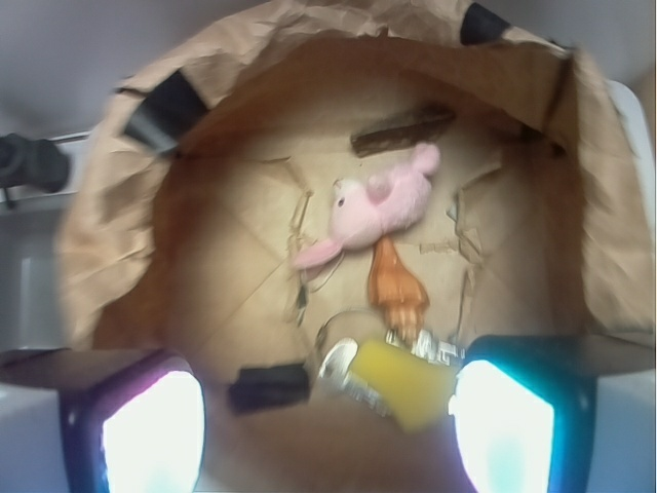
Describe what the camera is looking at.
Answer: The camera looks down into an open container holding a few loose items, including a soft toy, a shell-like object, a can and some dark pieces. Black clips hold its rim, and two gripper fingers with bright glowing patches show at the bottom of the view.
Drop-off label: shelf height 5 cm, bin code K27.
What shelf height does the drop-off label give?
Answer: The label gives a shelf height of 5 cm.
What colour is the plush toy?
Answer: Light pink
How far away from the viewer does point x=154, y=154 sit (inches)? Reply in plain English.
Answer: Point x=154, y=154 sits about 5.9 inches away.
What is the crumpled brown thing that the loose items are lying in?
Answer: It is an open brown paper bag.
